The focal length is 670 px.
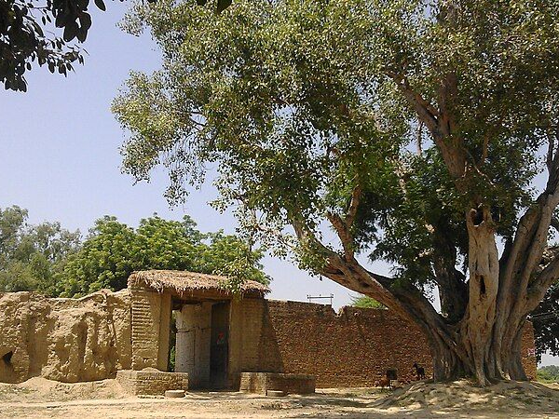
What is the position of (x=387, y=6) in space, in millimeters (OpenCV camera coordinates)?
(2127, -4024, 13270)

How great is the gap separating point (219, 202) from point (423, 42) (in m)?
5.12

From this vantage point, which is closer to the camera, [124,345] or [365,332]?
[124,345]

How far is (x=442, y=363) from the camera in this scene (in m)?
15.4

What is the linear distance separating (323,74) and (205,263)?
1630 cm

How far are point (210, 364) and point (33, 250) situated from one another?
24269mm

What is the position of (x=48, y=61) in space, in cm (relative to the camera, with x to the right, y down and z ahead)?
(-190, -122, 552)

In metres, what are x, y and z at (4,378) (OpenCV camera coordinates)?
(-5.81, 3.57, 14.12)

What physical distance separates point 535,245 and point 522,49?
14.9 ft

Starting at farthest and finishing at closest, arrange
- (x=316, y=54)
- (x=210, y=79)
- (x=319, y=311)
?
1. (x=319, y=311)
2. (x=210, y=79)
3. (x=316, y=54)

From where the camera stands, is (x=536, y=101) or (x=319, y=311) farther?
(x=319, y=311)

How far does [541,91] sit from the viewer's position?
14.1 m

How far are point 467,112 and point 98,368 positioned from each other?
32.3 ft

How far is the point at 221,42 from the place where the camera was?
1338cm

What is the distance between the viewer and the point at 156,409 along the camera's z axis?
39.3ft

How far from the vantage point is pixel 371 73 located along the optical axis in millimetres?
12838

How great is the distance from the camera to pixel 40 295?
49.4 feet

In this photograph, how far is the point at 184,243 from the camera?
2773cm

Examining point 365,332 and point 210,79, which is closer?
point 210,79

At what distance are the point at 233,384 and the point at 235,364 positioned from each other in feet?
1.60

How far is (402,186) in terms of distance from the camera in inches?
646

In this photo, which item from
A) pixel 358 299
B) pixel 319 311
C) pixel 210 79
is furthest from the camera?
pixel 358 299

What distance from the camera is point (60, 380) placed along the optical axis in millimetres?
14567
